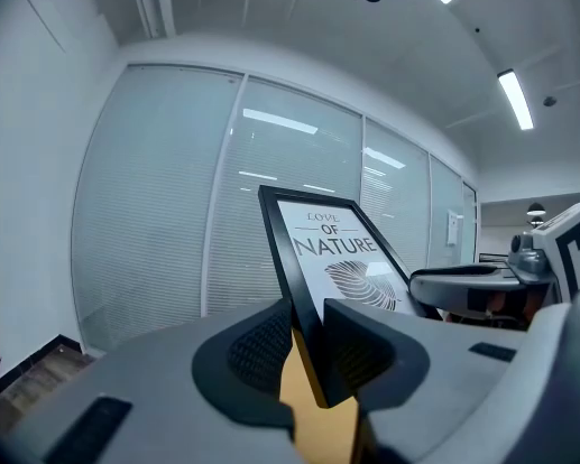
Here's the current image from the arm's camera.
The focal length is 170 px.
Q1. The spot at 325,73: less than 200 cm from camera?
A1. Yes.

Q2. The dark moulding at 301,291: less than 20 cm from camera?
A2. Yes.

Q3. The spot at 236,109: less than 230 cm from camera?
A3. Yes.

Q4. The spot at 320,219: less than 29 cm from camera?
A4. Yes.

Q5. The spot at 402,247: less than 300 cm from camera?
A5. Yes.

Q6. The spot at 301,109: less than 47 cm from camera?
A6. No.

